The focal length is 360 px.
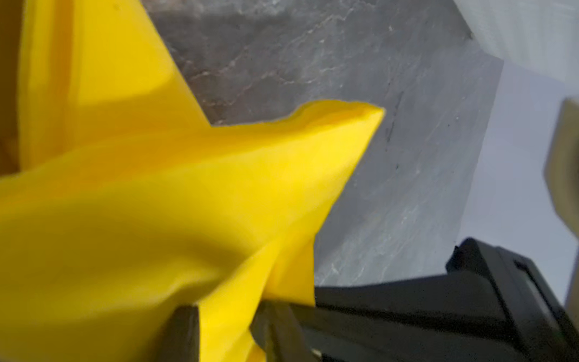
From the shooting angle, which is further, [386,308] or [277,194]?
[386,308]

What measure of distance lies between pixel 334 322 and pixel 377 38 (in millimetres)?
121

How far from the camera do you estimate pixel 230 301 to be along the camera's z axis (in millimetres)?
104

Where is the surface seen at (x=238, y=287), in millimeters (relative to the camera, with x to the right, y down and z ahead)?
(-15, 26, 103)

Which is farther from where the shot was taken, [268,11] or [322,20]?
[322,20]

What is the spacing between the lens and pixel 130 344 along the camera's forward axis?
0.267ft

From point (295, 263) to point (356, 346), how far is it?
0.090 ft

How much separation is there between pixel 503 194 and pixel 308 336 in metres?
0.540

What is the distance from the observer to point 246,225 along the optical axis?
0.295ft

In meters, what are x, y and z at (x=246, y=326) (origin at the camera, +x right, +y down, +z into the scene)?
(-0.014, 0.041, 0.121)

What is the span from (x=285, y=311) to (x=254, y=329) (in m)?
0.037

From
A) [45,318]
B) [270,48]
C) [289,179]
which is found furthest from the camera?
[270,48]

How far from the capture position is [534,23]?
0.204 metres

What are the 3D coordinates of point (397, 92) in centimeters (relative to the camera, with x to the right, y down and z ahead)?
(6.1, -5.0, 22.2)

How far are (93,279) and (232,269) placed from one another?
0.037 meters

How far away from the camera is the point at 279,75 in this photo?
126mm

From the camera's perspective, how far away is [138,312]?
3.07 inches

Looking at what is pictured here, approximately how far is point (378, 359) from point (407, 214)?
20.5cm

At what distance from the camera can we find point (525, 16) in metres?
0.201

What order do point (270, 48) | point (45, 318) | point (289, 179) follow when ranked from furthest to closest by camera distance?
point (270, 48) > point (289, 179) > point (45, 318)

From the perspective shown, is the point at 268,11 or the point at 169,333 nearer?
the point at 169,333

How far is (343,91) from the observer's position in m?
0.168

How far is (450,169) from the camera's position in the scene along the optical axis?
40.0 cm
